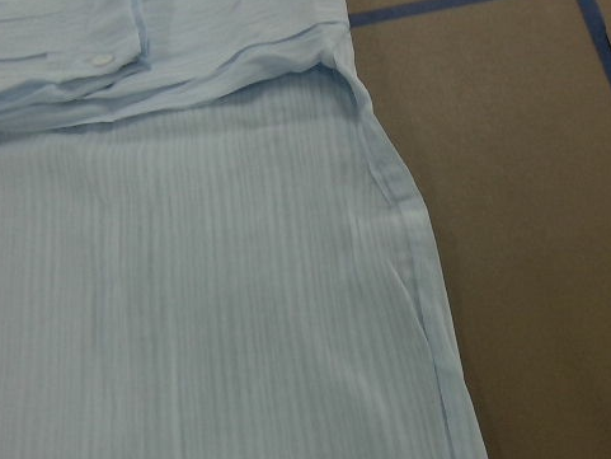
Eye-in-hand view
Camera-wise, point (117,323) or point (473,27), which is closer?
Point (117,323), I think.
what depth is point (408,246) at
Give it in mm.
I'd say 277mm.
Judging by depth only, is point (389,450) nearer to the viewer than point (322,202)? Return a boolean.
True
how far away is point (584,449) from the camera in this shot
Give it in mm.
Somewhere near 231mm.
For this image, determine the depth of point (83,92). Give it in mm.
About 347mm.
Please determine how far apart point (408,246) and point (117,323) are. Give it in mm.
The distance is about 146mm.
